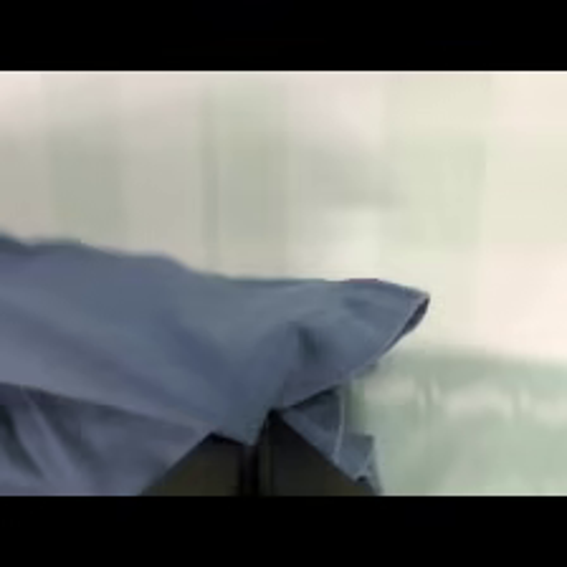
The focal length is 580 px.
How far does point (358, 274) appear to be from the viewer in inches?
10.13

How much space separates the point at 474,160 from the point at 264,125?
88 mm

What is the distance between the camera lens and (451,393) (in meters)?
0.258

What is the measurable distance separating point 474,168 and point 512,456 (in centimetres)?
12.6

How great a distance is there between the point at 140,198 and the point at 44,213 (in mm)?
58

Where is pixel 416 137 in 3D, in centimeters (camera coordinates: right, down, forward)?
(6.9, -7.1, 23.4)

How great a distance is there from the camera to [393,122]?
23.5 centimetres

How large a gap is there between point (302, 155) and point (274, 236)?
0.038 m

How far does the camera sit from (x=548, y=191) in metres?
0.224

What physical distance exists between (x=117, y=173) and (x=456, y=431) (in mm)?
200

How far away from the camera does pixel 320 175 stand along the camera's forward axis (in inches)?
9.86

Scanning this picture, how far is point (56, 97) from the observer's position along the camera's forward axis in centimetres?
28.0

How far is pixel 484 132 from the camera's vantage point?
0.740ft

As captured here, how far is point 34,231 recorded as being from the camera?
0.307 meters

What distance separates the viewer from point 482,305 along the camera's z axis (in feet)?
0.797

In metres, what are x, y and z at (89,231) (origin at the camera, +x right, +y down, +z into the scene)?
(-0.080, -0.043, 0.296)

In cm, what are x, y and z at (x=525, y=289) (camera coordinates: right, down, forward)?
(11.3, -1.0, 23.6)

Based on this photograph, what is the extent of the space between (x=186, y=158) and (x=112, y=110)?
0.043 metres
